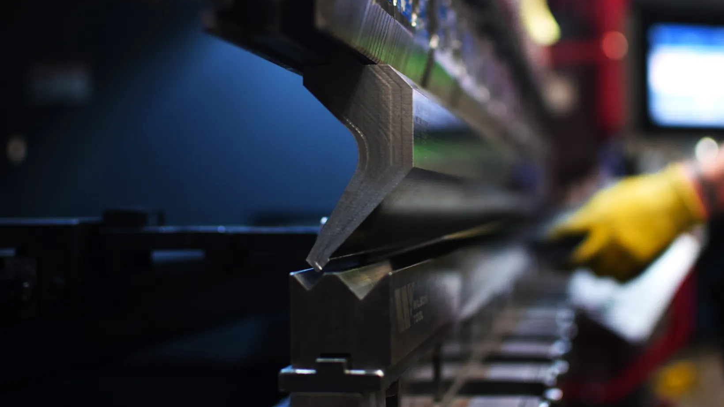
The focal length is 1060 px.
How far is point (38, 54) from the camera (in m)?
0.987
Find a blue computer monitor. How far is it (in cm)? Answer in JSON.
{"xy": [697, 74], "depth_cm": 305.6}
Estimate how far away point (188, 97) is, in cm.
104.4
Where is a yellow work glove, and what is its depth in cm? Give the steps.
Pixel: (632, 222)
Edge pixels: (570, 258), (695, 190)
Size in pixels = √((695 - 570)² + (258 - 190)²) = 142 px
Real size ≈ 16.9 cm
Depth = focal length × real size / size in pixels = 1060 × 16.9 / 142 = 126.2 cm
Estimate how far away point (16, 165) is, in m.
0.973
